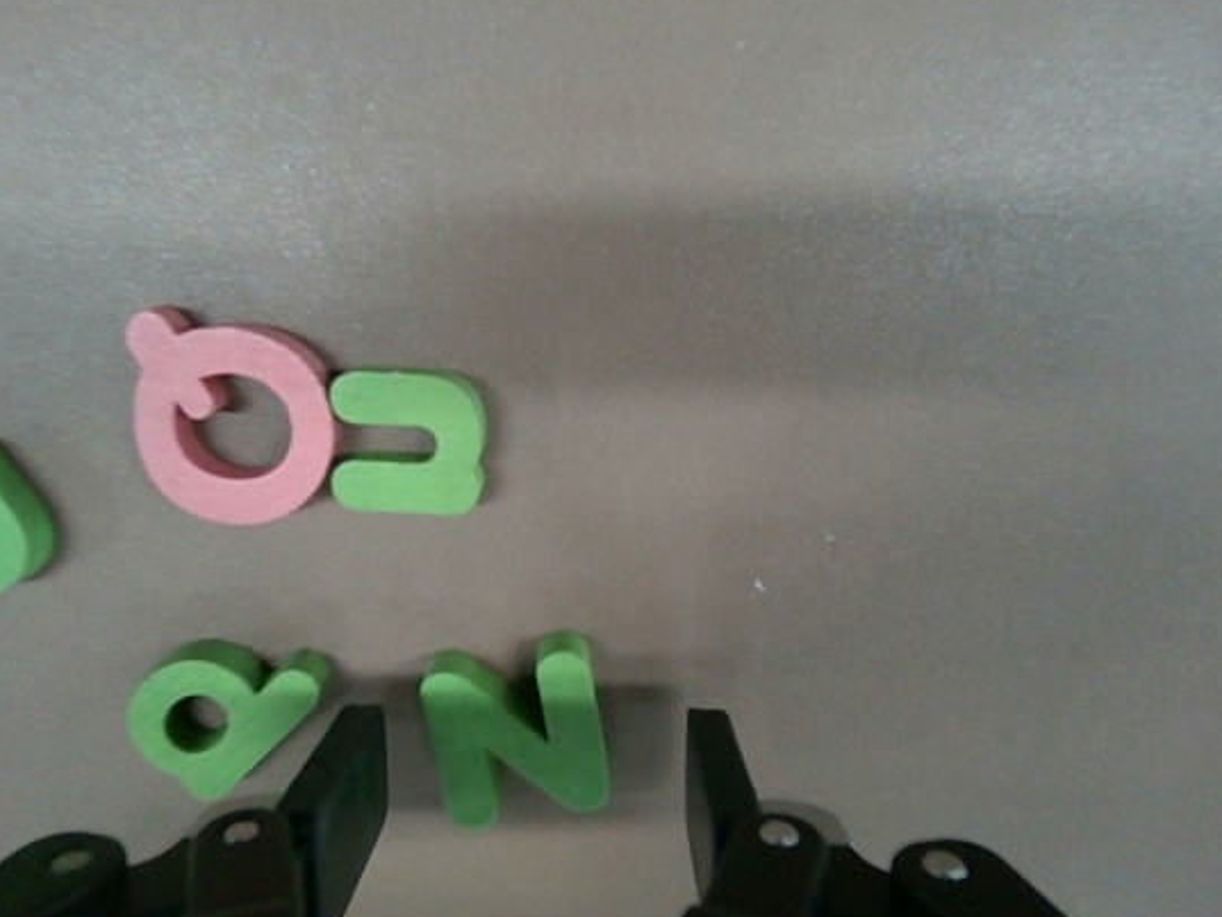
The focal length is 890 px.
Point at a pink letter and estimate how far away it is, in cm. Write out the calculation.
Pixel: (183, 360)
Edges: (228, 325), (244, 525)
Span in pixels = √((244 - 228)² + (525 - 325)²) = 201 px
Physical span ≈ 3.3 cm
Depth = focal length · physical span / span in pixels = 890 · 3.3 / 201 = 14.6 cm
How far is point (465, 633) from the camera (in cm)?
15.9
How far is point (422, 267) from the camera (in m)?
0.143
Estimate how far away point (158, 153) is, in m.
0.138
